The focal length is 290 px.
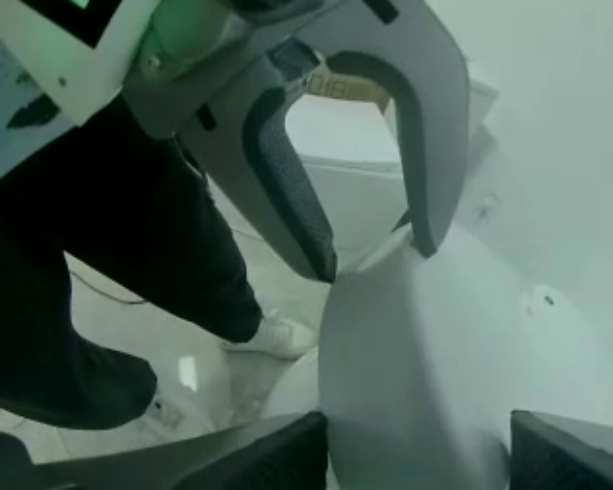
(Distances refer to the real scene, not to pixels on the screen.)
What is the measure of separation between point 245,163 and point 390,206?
93.6 centimetres

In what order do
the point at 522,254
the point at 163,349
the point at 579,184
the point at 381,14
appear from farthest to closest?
the point at 163,349 > the point at 522,254 > the point at 579,184 > the point at 381,14

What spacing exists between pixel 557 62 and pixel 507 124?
232 millimetres

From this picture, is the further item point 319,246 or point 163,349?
point 163,349

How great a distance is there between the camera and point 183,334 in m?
0.901

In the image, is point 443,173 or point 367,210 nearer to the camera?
point 443,173

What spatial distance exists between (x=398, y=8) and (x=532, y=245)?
0.775 meters

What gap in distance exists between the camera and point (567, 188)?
19.98 inches

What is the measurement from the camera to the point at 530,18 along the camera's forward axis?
22.66 inches

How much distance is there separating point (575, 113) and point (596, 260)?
1.219 ft

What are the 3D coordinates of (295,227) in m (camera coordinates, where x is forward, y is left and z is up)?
(0.135, 0.005, 0.008)

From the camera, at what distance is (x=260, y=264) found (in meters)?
1.095

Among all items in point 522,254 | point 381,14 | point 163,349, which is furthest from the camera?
point 163,349

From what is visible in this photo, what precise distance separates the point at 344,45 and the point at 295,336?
82.8cm

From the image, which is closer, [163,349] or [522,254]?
[522,254]

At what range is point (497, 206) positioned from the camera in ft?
2.427

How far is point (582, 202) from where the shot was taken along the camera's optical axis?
1.531ft

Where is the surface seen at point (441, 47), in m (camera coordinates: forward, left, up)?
(0.086, -0.041, 0.071)

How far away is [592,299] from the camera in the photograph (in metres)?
0.436

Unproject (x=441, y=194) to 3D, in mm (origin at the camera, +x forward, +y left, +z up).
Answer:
(113, -54, 22)

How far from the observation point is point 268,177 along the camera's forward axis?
12.6cm

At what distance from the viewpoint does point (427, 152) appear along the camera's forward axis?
104 millimetres

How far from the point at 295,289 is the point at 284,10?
0.976 m
